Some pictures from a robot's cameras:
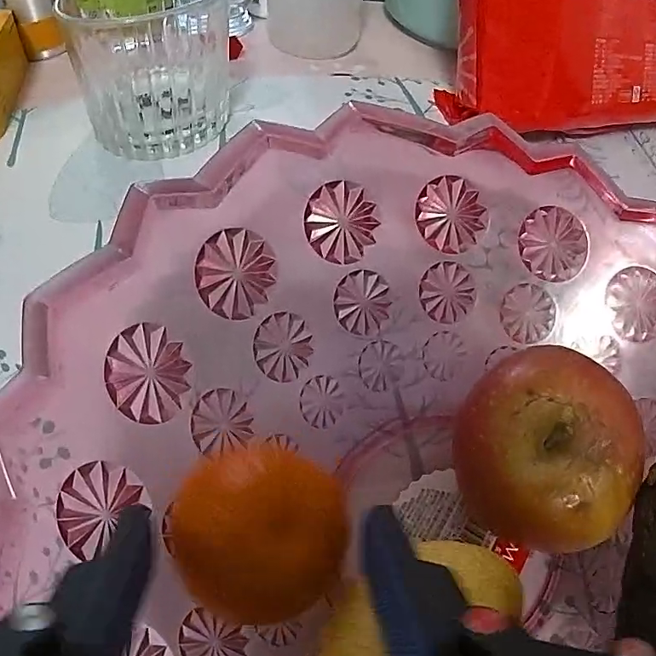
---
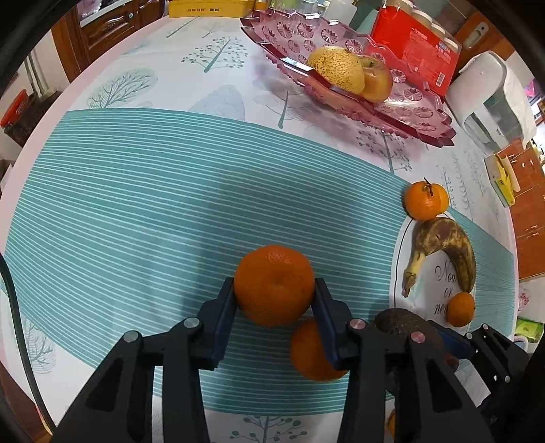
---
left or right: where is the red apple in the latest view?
right
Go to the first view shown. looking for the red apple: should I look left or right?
right
